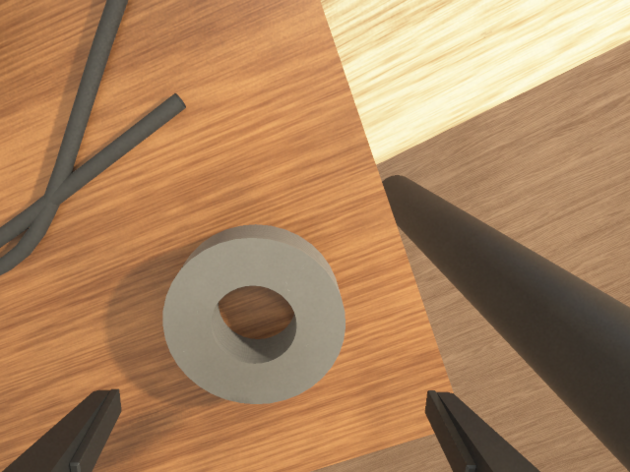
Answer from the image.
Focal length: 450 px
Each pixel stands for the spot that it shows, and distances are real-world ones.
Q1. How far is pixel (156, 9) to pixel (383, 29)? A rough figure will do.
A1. 80 mm

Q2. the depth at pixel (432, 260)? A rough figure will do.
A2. 667 mm

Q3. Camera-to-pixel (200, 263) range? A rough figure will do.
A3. 160 mm

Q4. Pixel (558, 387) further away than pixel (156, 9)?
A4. yes

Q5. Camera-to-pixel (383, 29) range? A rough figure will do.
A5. 162 mm

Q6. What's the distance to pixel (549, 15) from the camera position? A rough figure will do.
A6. 165 mm

